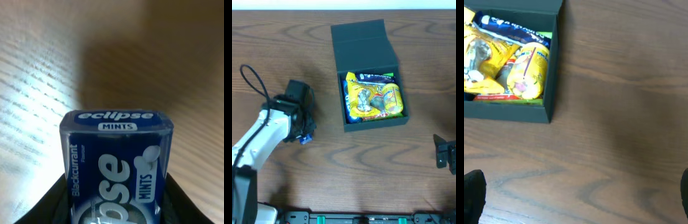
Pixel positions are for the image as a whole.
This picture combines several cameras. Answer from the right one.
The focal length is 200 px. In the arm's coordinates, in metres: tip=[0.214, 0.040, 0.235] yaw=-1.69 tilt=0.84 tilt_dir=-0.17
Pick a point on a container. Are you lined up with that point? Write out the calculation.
Container: at (476, 107)
Going straight down, the gripper lands at: (573, 194)
Offset right in the picture ≈ -0.154 m
Offset up in the picture ≈ 0.124 m
Picture right, in the arm's axes = (cos(yaw), sin(yaw)) = (cos(-1.69), sin(-1.69)) = (-0.119, -0.993)
Picture up, in the arm's axes = (-sin(yaw), cos(yaw)) = (0.993, -0.119)
Move = offset right × picture right + offset up × picture up = -0.154 × (-0.119, -0.993) + 0.124 × (0.993, -0.119) = (0.141, 0.138) m
Goal = tip + move = (0.214, 0.040) + (0.141, 0.138) = (0.355, 0.178) m
Length of the move = √(0.141² + 0.138²) = 0.197 m
Lined up (within 0.02 m)? 0.197 ≥ 0.02, so no
